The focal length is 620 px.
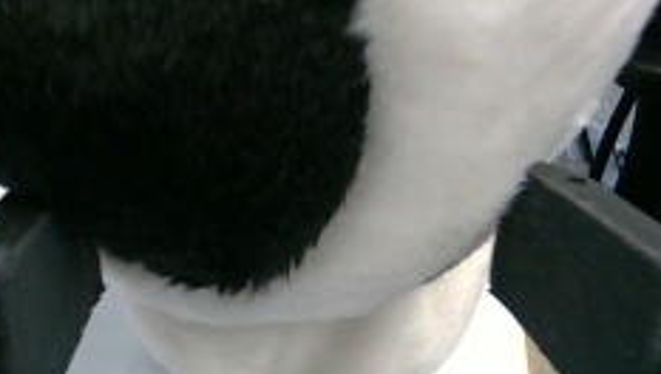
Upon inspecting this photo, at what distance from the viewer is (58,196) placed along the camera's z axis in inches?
3.05

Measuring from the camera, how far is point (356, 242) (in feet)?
0.36

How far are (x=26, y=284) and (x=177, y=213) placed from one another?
0.097ft

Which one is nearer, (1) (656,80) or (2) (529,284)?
(2) (529,284)

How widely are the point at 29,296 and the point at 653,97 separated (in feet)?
1.32

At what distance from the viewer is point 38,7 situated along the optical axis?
7.2 cm

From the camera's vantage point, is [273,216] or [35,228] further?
[273,216]

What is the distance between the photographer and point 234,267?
10.6 centimetres

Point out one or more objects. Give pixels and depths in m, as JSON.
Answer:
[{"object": "panda", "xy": [268, 242], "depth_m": 0.101}]

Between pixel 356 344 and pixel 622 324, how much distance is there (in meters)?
0.07

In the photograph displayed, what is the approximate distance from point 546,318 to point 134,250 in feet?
0.20

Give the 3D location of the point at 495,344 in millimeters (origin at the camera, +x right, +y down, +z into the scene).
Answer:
(63, 62, 256)

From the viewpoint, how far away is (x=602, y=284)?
84mm

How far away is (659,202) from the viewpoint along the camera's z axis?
505 millimetres

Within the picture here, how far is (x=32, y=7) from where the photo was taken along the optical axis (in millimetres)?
72

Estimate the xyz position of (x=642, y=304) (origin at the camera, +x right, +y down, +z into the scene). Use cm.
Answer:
(3.6, 1.4, 7.8)

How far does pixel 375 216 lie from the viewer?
0.349 ft
